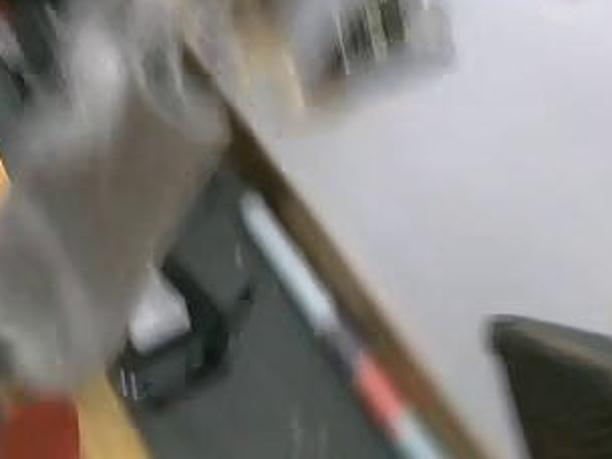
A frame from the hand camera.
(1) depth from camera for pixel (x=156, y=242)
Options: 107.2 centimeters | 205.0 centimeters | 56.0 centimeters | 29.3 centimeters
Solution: 29.3 centimeters
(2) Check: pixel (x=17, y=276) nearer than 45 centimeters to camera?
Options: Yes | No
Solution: Yes
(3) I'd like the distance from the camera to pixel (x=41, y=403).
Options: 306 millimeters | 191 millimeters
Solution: 306 millimeters
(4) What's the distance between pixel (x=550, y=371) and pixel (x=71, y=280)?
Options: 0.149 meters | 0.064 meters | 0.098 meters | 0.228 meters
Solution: 0.228 meters
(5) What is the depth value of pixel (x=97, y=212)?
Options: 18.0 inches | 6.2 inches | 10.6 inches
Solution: 10.6 inches
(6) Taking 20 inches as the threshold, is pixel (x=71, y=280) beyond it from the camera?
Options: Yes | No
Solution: No
